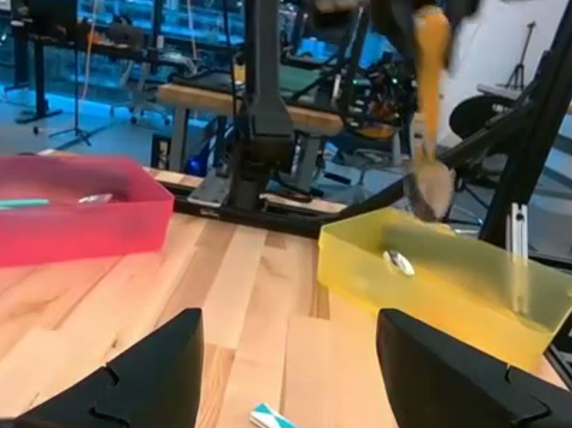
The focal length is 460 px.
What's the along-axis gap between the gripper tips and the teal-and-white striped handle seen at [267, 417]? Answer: Around 17.5 centimeters
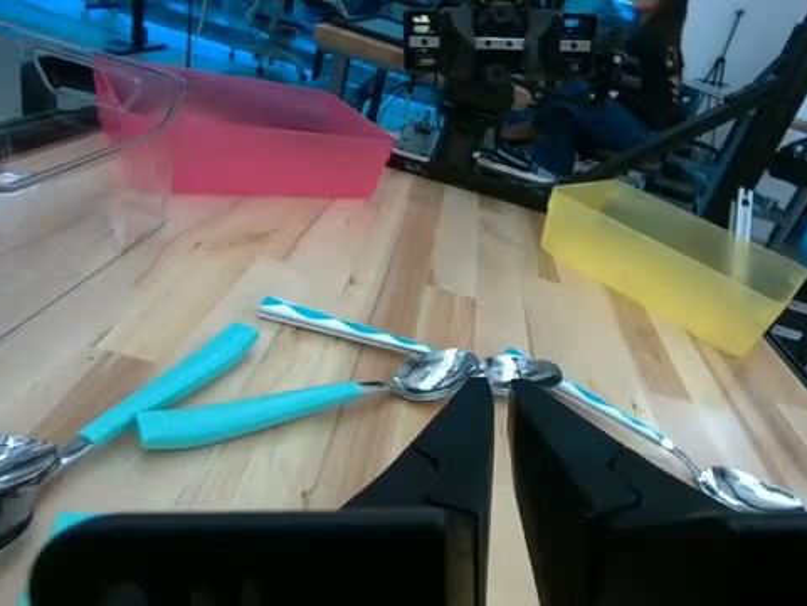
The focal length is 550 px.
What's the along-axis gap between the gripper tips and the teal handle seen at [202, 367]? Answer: Around 15.5 centimeters
